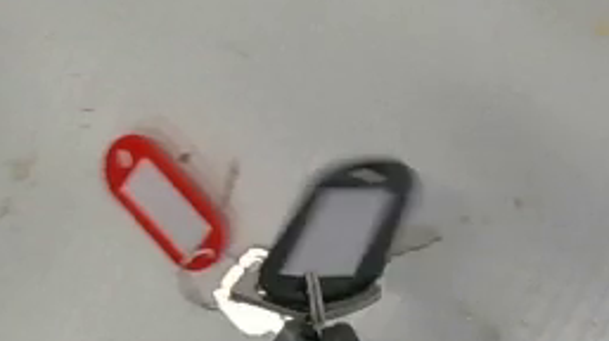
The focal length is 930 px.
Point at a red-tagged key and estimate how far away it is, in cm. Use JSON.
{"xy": [152, 188], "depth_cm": 28.2}
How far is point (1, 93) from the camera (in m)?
0.292
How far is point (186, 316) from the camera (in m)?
0.280
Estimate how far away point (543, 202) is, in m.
0.266
